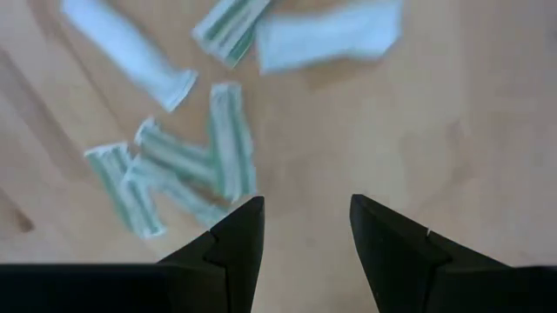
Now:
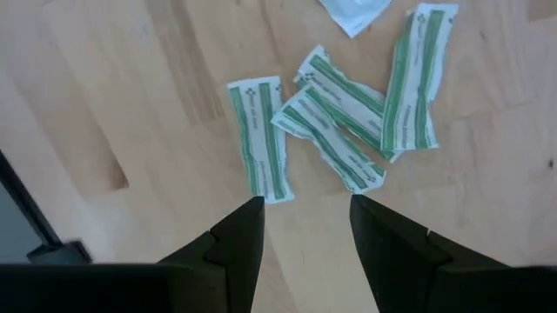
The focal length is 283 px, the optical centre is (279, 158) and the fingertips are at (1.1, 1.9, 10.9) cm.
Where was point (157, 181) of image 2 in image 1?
[57, 224]
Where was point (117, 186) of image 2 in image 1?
[25, 229]
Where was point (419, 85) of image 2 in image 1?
[234, 146]
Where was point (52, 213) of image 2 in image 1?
out of view
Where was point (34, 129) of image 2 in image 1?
out of view
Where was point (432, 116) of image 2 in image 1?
[253, 167]
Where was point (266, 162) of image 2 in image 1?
[136, 207]
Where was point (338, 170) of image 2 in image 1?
[192, 211]
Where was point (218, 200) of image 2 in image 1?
[108, 237]
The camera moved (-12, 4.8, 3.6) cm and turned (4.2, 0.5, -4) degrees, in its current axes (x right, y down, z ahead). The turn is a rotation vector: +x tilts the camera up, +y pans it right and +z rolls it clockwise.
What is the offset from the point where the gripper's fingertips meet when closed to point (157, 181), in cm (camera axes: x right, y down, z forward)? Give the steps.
Same point in image 1: (57, 224)
Lens distortion: small
With the camera's turn undone = (57, 224) rotated by (-4.2, -0.5, 4) degrees = (44, 231)
Disparity in x = 44 − 157 = -113 px
Pixels from centre = 44 − 279 = -235 px
Depth = (focal length × move right − pixels from centre × move ahead) ÷ disparity = (283 × (-12) − (-235) × 3.6) ÷ (-113) = (-3396 − (-846)) ÷ (-113) = -2550 ÷ (-113) = 22.6 cm
Right of the camera = (x − centre x) × depth ÷ focal length = (157 − 279) × 22.6 ÷ 283 = -9.7 cm
Down from the camera = (y − centre y) × depth ÷ focal length = (181 − 158) × 22.6 ÷ 283 = 1.8 cm
From the fingertips = (right, down, depth) − fingertips = (-9.7, 1.8, 22.6) − (1.1, 1.9, 10.9) = (-10.8, -0.1, 11.7) cm
If I closed now, would that point be between the fingertips? no
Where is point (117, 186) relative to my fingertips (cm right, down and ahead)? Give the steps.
Same point in image 1: (25, 229)
Lens distortion: small
With the camera's turn undone = (25, 229) rotated by (-4.2, -0.5, 4) degrees = (10, 233)
Disparity in x = 10 − 117 = -107 px
Pixels from centre = 10 − 279 = -269 px
Depth = (focal length × move right − pixels from centre × move ahead) ÷ disparity = (283 × (-12) − (-269) × 3.6) ÷ (-107) = (-3396 − (-968.4)) ÷ (-107) = -2427.6 ÷ (-107) = 22.7 cm
Right of the camera ≈ -13.2 cm
Down from the camera ≈ 2.3 cm
From the fingertips = (right, down, depth) − fingertips = (-13.2, 2.3, 22.7) − (1.1, 1.9, 10.9) = (-14.3, 0.4, 11.8) cm
If I closed now, would that point be between the fingertips? no
